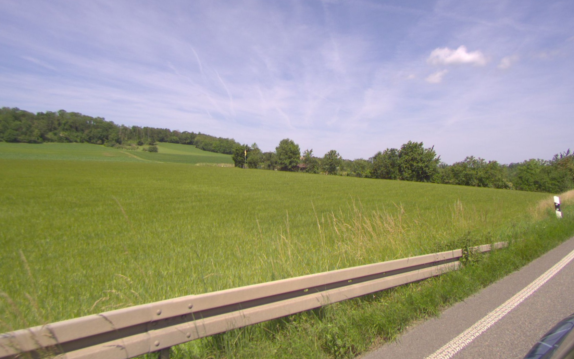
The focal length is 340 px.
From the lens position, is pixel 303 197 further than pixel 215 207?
Yes

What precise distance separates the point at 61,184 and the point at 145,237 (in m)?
20.9

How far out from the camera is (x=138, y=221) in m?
14.5

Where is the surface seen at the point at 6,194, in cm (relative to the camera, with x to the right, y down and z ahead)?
(-1769, 93, 2085)

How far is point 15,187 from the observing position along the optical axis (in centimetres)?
2481

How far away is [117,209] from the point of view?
17829mm

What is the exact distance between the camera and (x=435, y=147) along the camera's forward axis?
79.0m

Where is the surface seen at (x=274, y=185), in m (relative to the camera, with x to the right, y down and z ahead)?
(-1.45, 0.59, 38.06)

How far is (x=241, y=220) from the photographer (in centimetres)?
1577

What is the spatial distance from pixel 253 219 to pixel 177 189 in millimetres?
14848

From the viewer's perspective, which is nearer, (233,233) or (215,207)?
(233,233)

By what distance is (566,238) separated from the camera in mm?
8540

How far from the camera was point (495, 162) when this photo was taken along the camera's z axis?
7415cm

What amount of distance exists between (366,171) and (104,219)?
70.4 m

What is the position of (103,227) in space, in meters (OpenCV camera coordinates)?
(-7.10, 1.81, 12.99)

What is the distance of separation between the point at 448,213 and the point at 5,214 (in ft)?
79.1

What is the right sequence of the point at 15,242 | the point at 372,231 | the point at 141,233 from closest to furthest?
the point at 15,242 → the point at 141,233 → the point at 372,231

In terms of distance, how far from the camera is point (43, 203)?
720 inches

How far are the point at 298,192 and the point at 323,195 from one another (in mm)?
2382

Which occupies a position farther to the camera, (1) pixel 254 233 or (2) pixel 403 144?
(2) pixel 403 144

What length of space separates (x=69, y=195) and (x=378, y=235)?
64.3 feet

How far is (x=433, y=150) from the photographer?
79.3m

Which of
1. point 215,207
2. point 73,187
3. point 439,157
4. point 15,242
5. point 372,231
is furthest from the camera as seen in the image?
point 439,157
